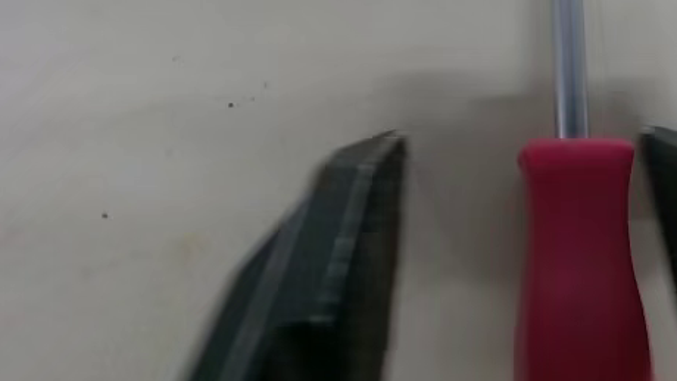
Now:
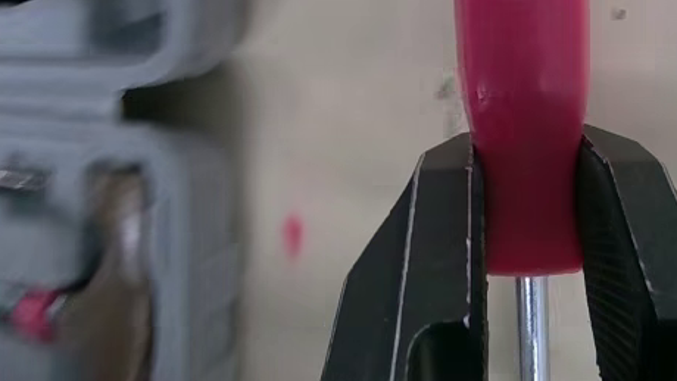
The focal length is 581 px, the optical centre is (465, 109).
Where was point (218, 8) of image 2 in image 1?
out of view
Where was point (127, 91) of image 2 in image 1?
out of view
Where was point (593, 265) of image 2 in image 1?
on the gripper
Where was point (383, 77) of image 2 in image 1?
out of view
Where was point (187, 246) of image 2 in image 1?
out of view
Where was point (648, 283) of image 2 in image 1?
on the gripper
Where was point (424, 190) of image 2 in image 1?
on the gripper
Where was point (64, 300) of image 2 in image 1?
out of view
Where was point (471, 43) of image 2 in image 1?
moved
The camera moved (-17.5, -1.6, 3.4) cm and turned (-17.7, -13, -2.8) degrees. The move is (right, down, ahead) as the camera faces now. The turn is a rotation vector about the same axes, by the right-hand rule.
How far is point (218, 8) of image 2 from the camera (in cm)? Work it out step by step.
In image 1: out of view, so can't triangulate
Depth by eye ≈ 12.5 cm
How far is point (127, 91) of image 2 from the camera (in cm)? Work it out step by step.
In image 1: out of view, so can't triangulate
Depth by eye ≈ 12.7 cm
